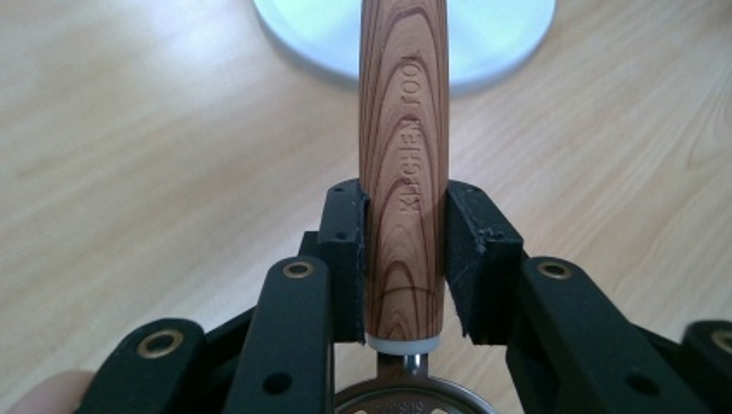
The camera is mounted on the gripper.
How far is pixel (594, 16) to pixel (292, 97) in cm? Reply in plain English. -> A straight line from pixel (594, 16) to pixel (292, 97) would be 22.1 cm long.
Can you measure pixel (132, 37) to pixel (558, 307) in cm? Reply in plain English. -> Going straight from pixel (132, 37) to pixel (558, 307) covers 28.1 cm.
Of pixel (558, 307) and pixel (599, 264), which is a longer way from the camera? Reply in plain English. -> Of pixel (558, 307) and pixel (599, 264), the one farther from the camera is pixel (599, 264).
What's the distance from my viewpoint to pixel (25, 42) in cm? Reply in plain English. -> The distance between the lens and pixel (25, 42) is 23.1 cm.
